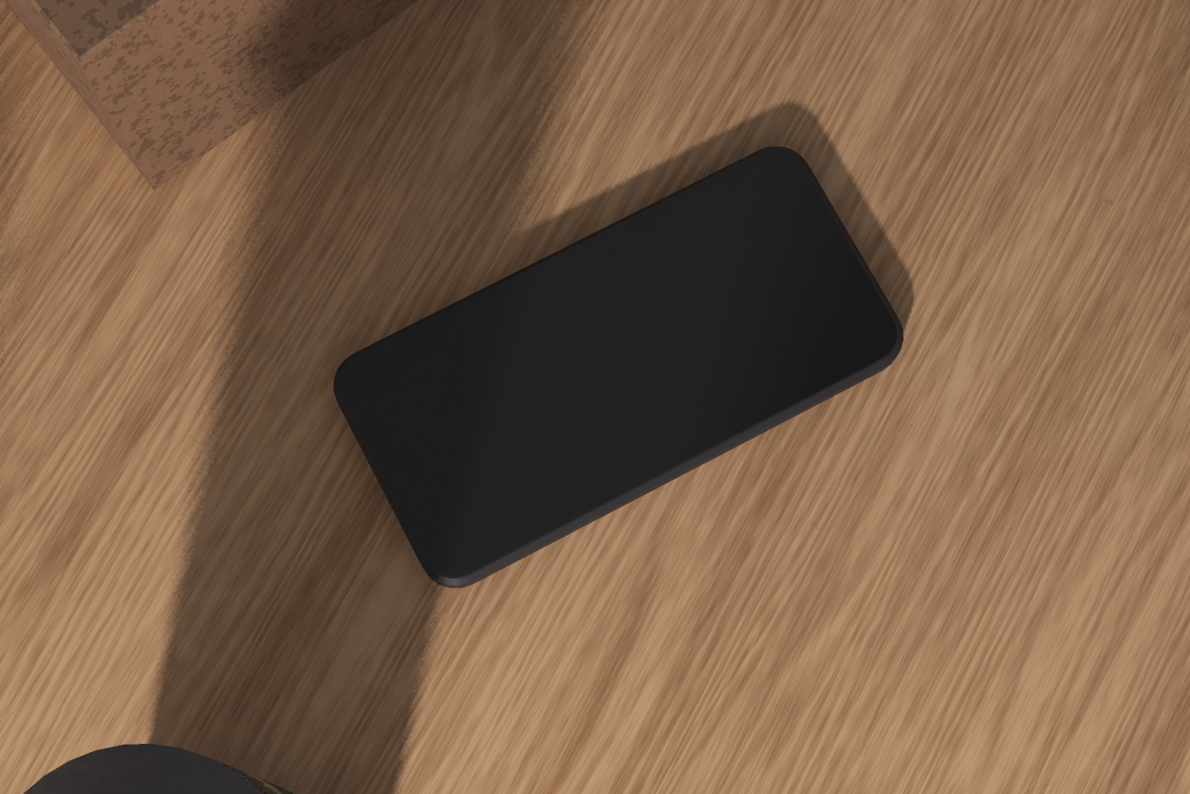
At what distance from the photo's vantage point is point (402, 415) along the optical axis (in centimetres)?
53.8

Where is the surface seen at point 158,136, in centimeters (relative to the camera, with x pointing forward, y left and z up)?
(53.4, 11.4, 6.8)

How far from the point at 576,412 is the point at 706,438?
0.114ft

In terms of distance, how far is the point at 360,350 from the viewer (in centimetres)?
54.4

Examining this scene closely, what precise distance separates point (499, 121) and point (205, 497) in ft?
0.43

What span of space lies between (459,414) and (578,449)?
0.107ft

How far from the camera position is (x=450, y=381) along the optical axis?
54.1cm

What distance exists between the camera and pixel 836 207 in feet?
1.84

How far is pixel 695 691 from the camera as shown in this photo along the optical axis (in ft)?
1.74

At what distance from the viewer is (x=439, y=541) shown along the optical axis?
1.739 ft

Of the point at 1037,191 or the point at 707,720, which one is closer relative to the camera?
the point at 707,720

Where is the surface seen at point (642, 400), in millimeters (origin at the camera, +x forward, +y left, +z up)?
(540, -13, -1)

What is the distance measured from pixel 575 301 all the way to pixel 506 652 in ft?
0.31

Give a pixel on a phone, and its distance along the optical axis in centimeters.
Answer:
[615,365], 54.2 centimeters

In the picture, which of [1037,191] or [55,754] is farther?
[1037,191]

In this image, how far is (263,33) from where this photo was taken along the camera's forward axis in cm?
52.6

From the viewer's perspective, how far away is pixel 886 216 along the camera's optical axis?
56.2 centimetres
